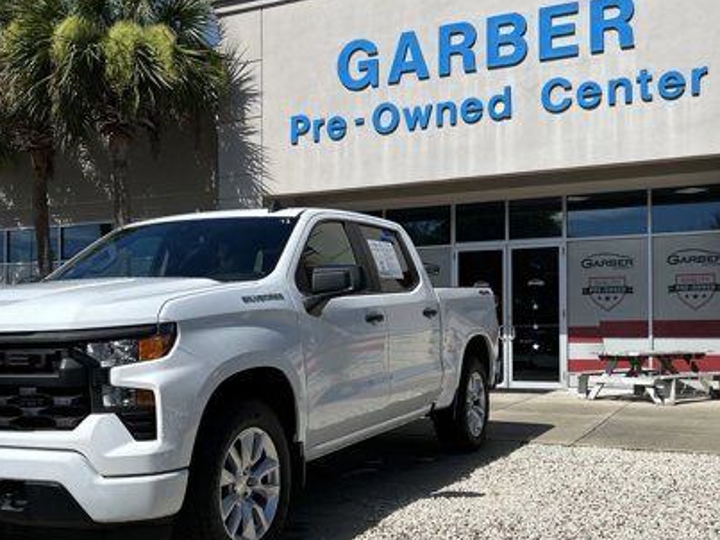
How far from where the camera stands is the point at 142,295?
424 cm

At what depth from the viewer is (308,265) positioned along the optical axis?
17.7 feet

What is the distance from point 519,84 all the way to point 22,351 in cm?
1078

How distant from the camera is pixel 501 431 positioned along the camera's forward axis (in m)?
9.47

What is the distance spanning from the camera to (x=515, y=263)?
49.4 feet

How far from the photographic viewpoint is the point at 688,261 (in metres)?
14.0

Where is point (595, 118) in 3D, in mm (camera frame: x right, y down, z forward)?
(3379, -2157, 13143)

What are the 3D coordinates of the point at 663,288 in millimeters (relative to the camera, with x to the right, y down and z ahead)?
(4735, 307, 14172)

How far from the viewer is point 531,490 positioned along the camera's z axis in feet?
20.9

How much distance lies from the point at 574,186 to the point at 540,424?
5409 mm

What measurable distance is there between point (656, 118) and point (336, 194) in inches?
202

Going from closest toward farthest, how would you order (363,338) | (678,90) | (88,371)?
(88,371)
(363,338)
(678,90)

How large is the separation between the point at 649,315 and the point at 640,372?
1.47 metres

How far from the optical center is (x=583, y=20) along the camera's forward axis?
13.3 m

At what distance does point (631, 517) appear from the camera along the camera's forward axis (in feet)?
18.5

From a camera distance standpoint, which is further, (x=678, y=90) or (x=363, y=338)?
(x=678, y=90)

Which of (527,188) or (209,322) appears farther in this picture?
(527,188)

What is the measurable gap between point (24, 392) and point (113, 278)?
4.68ft

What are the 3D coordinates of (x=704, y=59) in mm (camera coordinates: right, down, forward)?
(4683, -2843, 12588)

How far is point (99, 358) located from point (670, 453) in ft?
19.5

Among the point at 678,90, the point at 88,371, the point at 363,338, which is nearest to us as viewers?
the point at 88,371

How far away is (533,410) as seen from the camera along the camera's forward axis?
38.1 feet

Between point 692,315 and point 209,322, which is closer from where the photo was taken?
point 209,322
